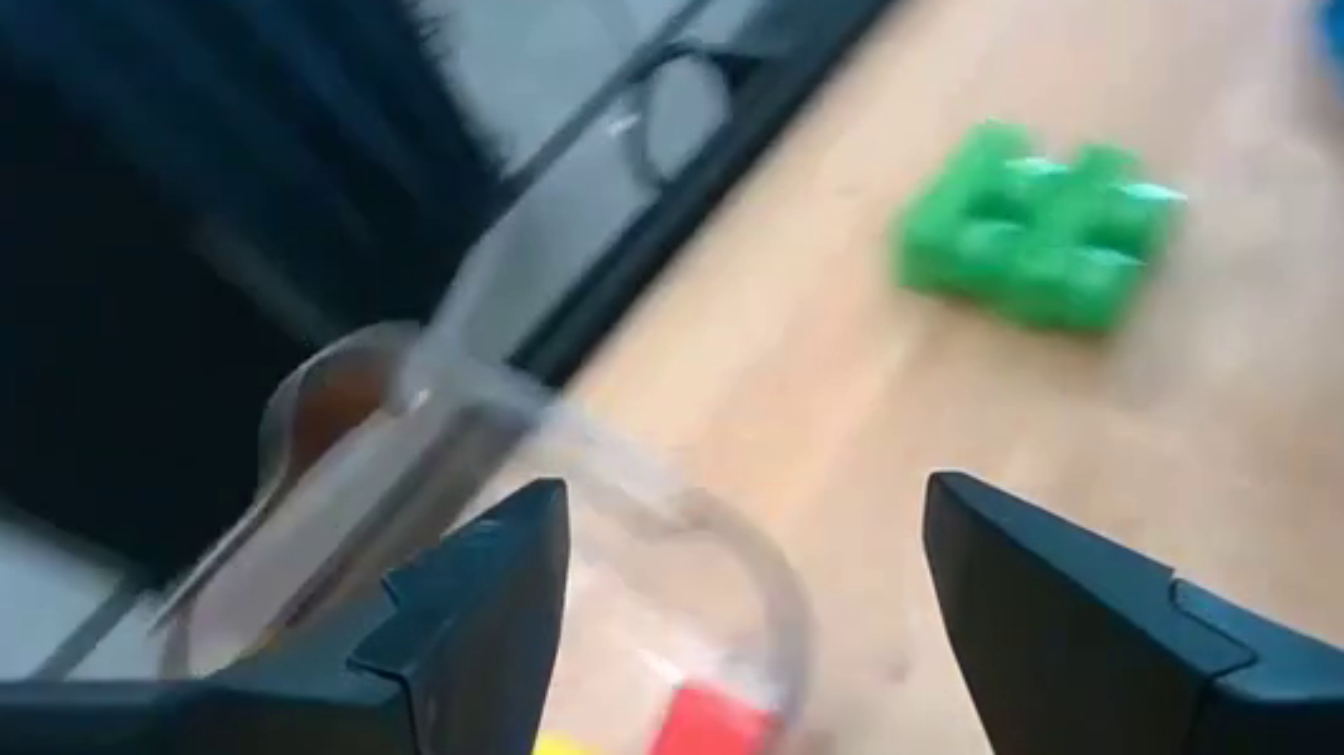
How wide is the green block at [1029, 233], for grasping purposes (m)?
0.081 metres
What depth would a depth sensor at the camera report for the green block at [1029, 233] (m)?
0.281 metres
